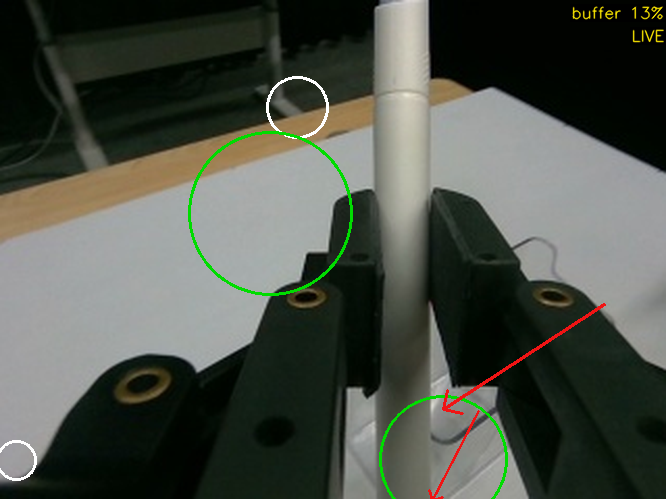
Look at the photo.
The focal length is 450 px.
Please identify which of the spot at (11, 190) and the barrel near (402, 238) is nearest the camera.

The nearer one is the barrel near (402, 238).

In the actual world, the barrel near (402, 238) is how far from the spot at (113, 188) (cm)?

That's roughly 44.5 cm.

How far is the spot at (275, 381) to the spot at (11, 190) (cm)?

190.8 cm

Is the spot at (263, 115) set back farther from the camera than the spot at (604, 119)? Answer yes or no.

Yes.

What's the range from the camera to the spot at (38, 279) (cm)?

About 36.0 cm from the camera.

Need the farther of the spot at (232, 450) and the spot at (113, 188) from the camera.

The spot at (113, 188) lies farther out.

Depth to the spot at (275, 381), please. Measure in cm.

Around 5.5 cm.

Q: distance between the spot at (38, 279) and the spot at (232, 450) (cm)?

They're about 37.9 cm apart.

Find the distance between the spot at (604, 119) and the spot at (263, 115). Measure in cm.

They're about 147.4 cm apart.

